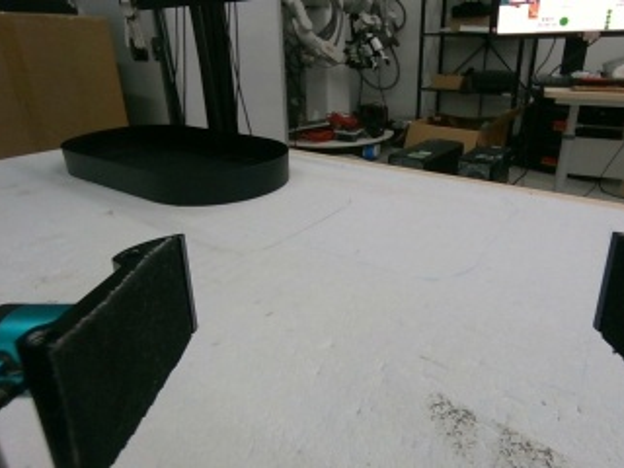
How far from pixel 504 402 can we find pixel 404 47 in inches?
130.88

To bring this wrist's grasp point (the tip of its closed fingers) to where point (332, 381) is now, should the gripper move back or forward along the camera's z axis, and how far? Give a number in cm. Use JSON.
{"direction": "forward", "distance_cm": 7.2}

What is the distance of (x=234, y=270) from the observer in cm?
27.8

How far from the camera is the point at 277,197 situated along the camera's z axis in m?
0.40

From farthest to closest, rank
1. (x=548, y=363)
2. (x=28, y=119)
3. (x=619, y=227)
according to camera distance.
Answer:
1. (x=28, y=119)
2. (x=619, y=227)
3. (x=548, y=363)

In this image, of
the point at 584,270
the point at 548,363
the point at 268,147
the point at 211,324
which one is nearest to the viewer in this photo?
the point at 548,363

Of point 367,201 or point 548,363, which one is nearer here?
point 548,363

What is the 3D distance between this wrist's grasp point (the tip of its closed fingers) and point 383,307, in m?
0.13

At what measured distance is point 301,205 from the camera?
0.38m

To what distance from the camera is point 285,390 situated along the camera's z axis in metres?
0.18

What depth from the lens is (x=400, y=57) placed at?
3.13m

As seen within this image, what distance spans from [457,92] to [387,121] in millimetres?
585

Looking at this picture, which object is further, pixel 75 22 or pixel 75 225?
pixel 75 22

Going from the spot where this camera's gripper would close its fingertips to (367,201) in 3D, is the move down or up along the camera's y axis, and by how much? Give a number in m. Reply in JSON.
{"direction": "up", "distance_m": 0.035}

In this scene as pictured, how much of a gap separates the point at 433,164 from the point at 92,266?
4.967 feet

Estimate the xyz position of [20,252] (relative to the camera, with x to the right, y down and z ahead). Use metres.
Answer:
(-0.204, 0.013, 0.316)

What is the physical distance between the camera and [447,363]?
18.7 centimetres

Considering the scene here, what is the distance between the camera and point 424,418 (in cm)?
16.1

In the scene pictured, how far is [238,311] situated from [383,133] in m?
2.92

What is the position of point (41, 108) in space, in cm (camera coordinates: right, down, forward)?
(-102.3, -48.0, 169.8)

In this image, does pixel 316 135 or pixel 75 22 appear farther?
pixel 316 135

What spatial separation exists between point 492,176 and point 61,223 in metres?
1.57

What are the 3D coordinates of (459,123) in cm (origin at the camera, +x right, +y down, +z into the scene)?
(94.2, -70.4, 262.9)

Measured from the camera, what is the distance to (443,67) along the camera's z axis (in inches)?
119.27

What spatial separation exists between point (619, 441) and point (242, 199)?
12.67 inches

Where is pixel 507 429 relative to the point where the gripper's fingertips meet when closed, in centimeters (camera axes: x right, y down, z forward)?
(5.5, 6.7, 4.2)

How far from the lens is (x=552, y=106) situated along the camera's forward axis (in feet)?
7.47
